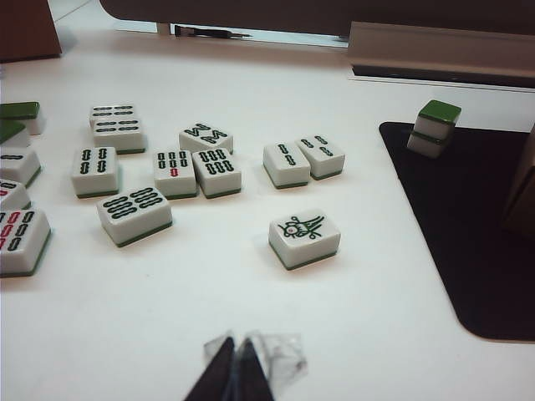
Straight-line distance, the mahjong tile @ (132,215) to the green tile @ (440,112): 12.1 inches.
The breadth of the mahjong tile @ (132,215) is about 1.9 inches.
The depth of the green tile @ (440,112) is 15.1 inches.
